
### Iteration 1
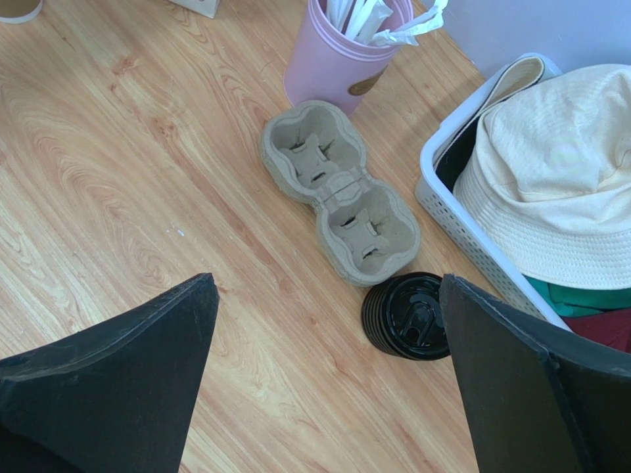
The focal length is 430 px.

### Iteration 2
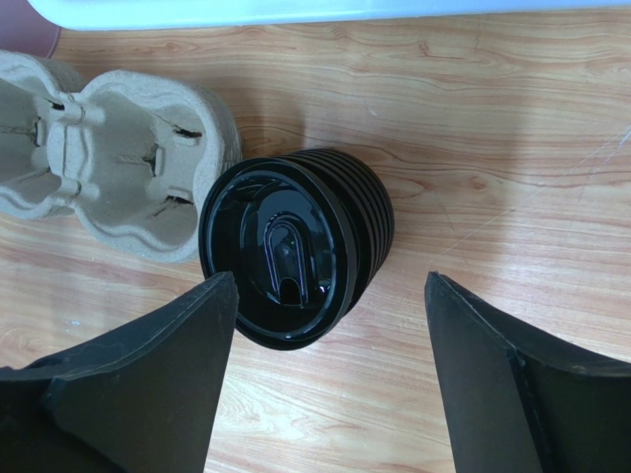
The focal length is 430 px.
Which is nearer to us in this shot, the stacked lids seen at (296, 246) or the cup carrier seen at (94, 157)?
the stacked lids
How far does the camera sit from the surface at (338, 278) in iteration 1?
0.507 metres
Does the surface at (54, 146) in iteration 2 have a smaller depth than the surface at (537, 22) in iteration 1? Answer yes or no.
yes
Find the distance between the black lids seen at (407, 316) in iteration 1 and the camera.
0.435 metres
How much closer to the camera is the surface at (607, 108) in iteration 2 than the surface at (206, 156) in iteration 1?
0.283 metres
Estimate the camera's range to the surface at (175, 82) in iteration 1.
0.510 metres
